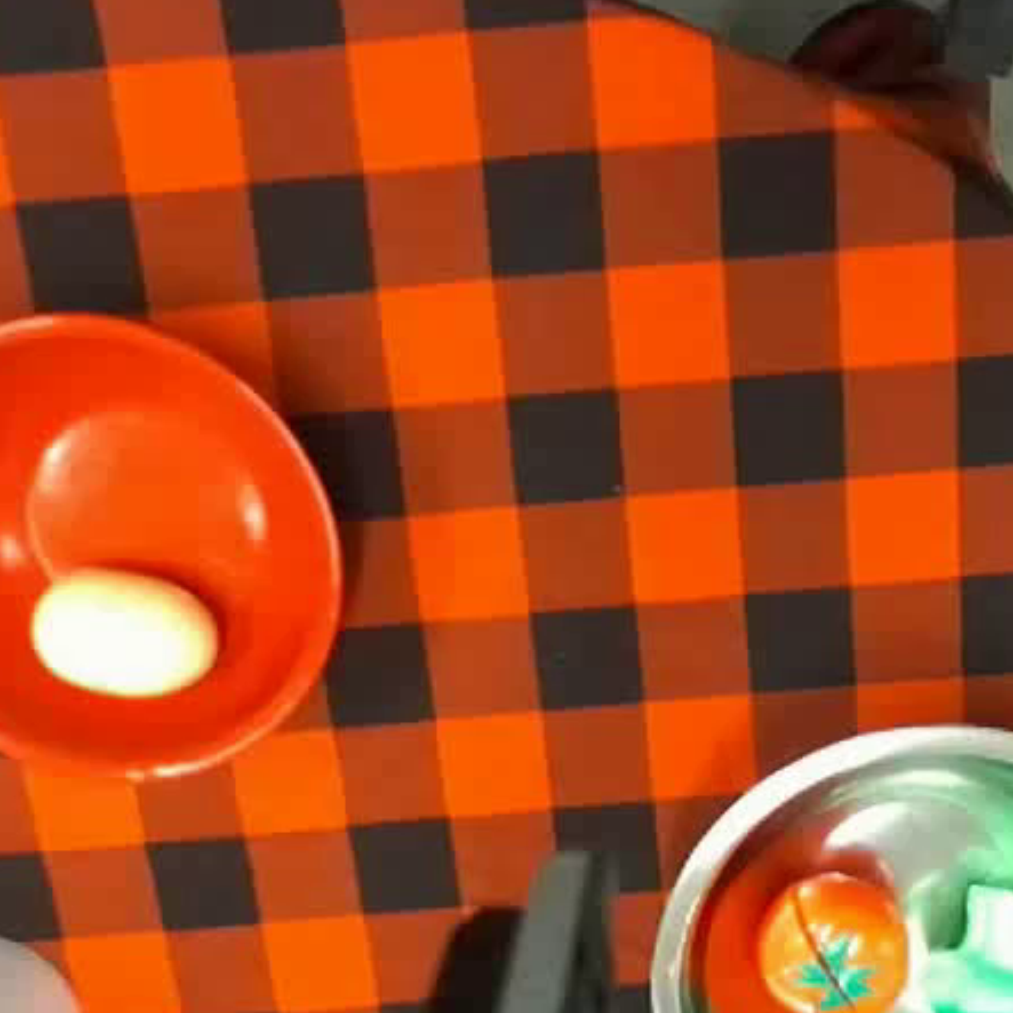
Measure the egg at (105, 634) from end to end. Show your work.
True size ≈ 6.3 cm
Edges: (30, 634), (216, 634)
Apparent size = 216 - 30 = 186 px
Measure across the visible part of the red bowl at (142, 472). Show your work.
True size ≈ 16.0 cm
Edges: (56, 762), (144, 325)
Apparent size = √((144 - 56)² + (762 - 325)²) = 446 px
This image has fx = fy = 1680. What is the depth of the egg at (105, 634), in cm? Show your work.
Depth = focal length · true size / apparent size = 1680 · 6.3 / 186 = 56.9 cm
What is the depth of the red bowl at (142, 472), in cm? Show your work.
Depth = focal length · true size / apparent size = 1680 · 16.0 / 446 = 60.3 cm
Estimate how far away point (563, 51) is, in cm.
56.7
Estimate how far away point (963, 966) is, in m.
0.647
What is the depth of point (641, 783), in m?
0.653
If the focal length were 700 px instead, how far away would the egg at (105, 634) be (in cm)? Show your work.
Depth = focal length · true size / apparent size = 700 · 6.3 / 186 = 23.7 cm
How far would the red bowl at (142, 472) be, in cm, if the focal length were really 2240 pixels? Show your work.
Depth = focal length · true size / apparent size = 2240 · 16.0 / 446 = 80.4 cm
